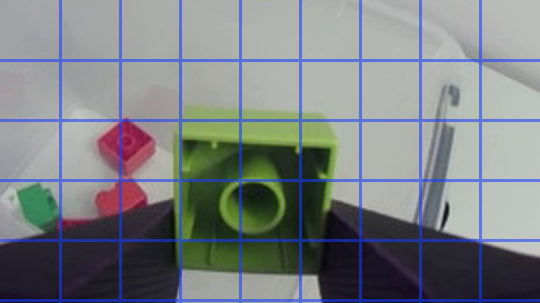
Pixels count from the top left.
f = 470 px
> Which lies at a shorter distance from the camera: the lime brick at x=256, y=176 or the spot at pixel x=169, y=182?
the lime brick at x=256, y=176
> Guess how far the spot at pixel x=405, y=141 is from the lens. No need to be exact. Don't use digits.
two hundred fifty millimetres
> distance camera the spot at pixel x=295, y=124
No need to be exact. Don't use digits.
ninety-two millimetres
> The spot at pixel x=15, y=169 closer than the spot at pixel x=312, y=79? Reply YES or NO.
NO
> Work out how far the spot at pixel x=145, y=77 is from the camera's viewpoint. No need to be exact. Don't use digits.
three hundred twenty-one millimetres
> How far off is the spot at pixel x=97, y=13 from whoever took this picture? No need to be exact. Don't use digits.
two hundred ninety-five millimetres
